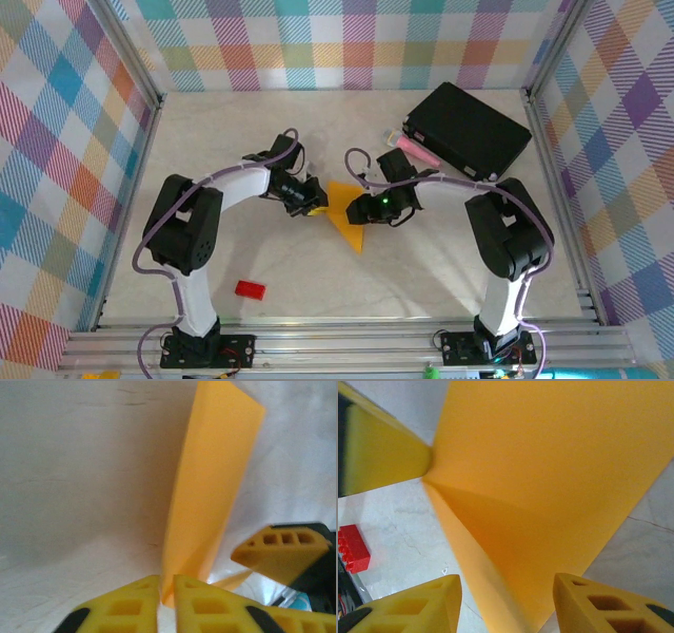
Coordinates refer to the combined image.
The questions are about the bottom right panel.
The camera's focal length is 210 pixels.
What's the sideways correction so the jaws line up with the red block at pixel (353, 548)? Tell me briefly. 20.9cm to the left.
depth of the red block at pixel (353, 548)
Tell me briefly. 27.9cm from the camera.
